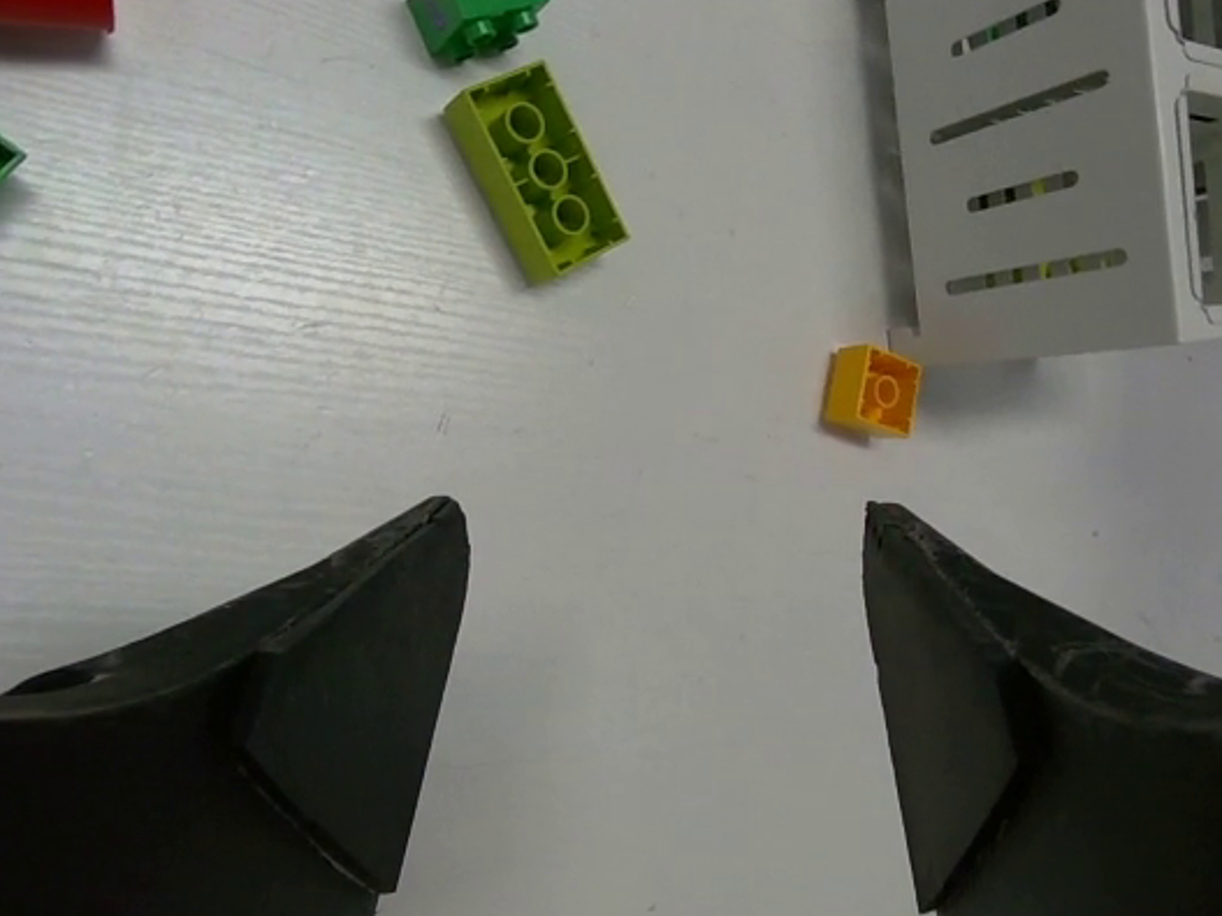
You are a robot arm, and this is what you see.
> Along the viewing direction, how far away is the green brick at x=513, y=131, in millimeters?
287 mm
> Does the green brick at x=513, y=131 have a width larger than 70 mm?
no
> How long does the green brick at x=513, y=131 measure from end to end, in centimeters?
6.3 cm
